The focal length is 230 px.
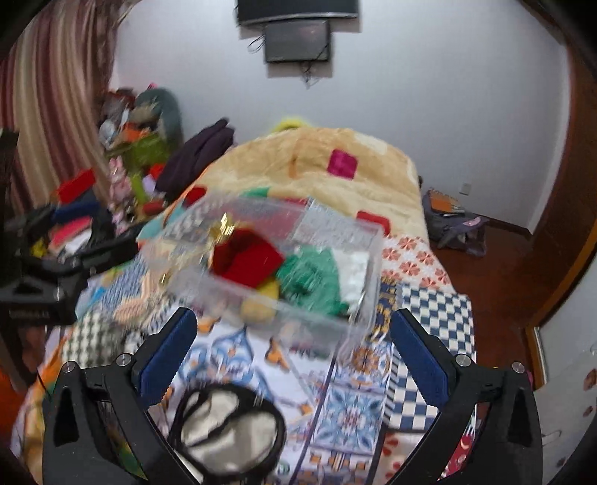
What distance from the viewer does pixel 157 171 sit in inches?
40.55

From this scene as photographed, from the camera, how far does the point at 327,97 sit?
119.3cm

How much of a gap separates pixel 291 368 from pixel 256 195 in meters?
0.445

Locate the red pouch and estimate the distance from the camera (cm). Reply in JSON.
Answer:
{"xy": [246, 261], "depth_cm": 25.1}

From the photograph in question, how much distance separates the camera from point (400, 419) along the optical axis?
0.536 feet

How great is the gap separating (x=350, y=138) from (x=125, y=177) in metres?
1.058

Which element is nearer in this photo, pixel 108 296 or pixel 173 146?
pixel 108 296

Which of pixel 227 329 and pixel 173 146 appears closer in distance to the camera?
pixel 227 329

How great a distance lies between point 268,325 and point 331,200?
1.327ft

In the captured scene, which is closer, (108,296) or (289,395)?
(289,395)

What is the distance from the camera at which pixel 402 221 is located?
1.769 ft

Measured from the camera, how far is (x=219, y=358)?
8.49 inches

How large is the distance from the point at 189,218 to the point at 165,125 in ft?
5.222

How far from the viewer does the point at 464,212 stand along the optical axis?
105.0cm

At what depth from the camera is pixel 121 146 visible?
3.857ft

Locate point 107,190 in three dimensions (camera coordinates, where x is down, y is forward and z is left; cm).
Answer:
(-44.7, 132.9, 143.5)

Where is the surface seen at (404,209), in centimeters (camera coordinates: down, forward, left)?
(-10.4, 57.9, -31.0)

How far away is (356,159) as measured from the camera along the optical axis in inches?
25.38
